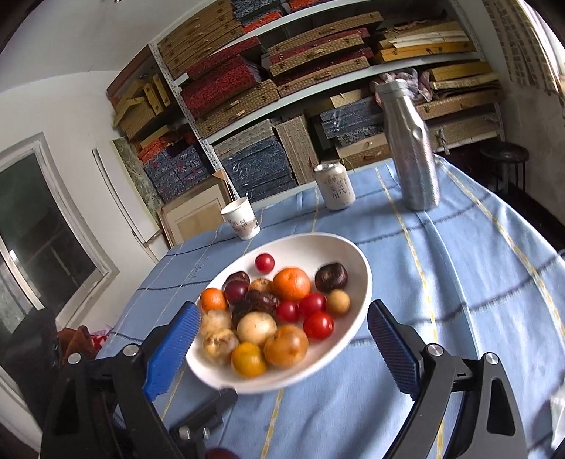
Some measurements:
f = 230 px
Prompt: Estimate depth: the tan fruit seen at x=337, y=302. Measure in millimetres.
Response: 217 mm

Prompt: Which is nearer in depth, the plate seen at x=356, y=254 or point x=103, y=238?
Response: the plate seen at x=356, y=254

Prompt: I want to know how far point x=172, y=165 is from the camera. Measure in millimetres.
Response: 1487 mm

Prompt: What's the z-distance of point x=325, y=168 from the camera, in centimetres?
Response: 42.9 cm

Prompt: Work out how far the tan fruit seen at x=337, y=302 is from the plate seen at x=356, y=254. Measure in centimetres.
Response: 7.1 cm

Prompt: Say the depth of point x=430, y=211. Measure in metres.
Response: 0.313 m

